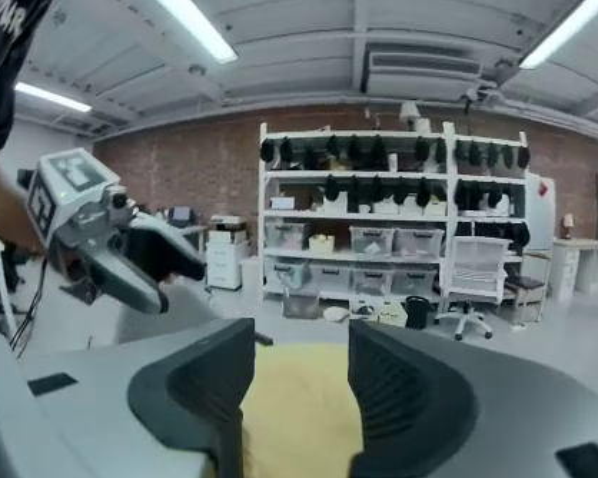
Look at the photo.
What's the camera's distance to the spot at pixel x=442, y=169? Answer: 218.5 centimeters
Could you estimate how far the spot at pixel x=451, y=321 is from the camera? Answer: 193.0 centimeters
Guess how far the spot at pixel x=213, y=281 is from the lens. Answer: 280.7 centimeters
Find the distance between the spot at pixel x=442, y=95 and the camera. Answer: 243.4 centimeters
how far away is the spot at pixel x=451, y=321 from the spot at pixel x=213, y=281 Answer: 286.4 centimeters
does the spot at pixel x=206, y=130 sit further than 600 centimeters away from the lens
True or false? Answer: false
